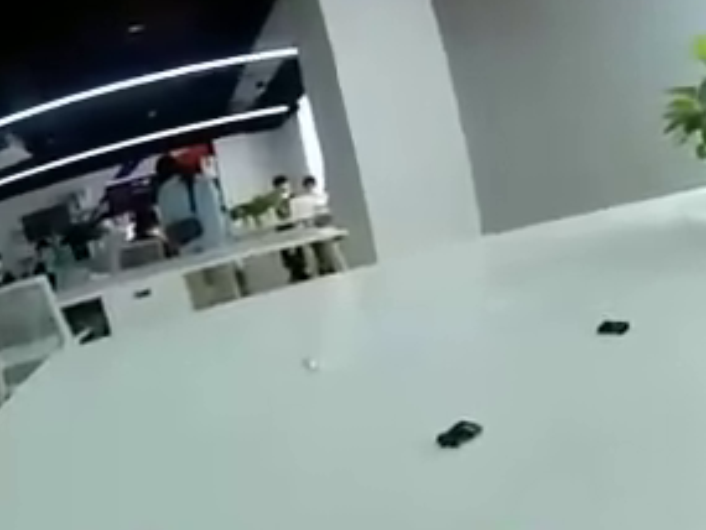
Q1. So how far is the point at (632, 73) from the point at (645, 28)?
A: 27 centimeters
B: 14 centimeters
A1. A

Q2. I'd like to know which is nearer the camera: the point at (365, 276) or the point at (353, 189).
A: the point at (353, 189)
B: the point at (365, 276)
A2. B

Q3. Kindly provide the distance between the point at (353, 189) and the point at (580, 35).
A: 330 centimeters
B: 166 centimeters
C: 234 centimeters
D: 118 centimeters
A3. B

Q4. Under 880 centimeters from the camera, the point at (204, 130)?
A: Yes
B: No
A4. A

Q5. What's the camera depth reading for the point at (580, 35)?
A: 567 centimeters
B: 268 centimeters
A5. B

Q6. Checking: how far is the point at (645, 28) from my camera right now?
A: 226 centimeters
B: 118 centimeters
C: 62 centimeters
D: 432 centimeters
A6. A

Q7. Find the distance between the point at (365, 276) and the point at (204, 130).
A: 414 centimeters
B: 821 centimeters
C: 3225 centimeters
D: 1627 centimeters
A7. A

